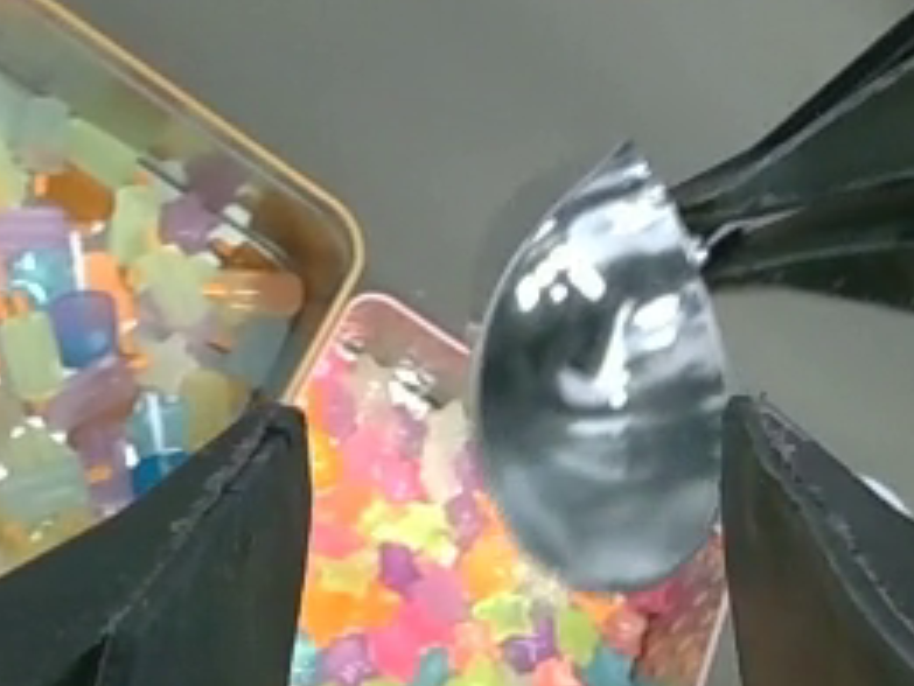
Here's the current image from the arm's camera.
- real length of the shiny metal scoop @ 604,379: 75 mm
